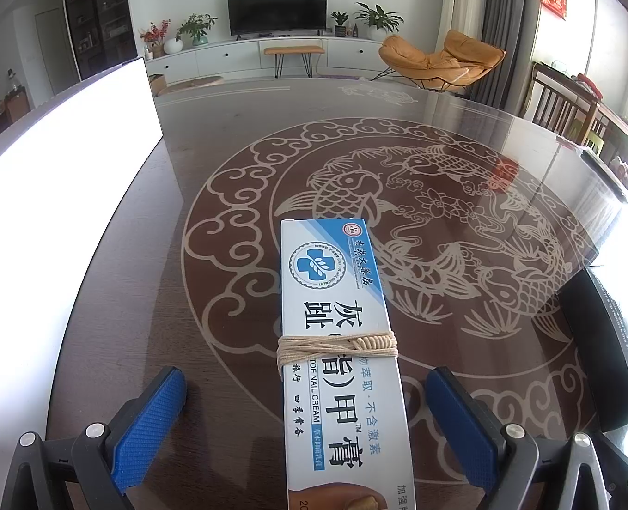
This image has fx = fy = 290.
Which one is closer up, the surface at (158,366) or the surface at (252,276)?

the surface at (158,366)

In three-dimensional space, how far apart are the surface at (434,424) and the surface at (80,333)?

18.7 cm

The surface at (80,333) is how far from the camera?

11.6 cm

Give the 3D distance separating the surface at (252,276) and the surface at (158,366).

6.6 cm

